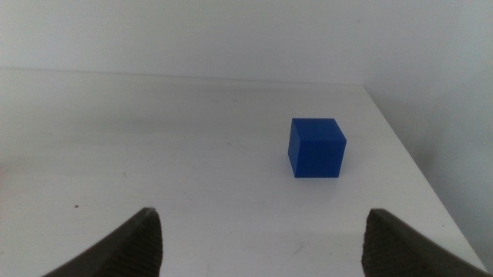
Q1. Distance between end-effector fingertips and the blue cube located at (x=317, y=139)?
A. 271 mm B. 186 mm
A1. A

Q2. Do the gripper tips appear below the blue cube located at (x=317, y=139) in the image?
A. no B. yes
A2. B

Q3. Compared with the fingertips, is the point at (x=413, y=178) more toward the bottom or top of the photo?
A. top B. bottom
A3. A

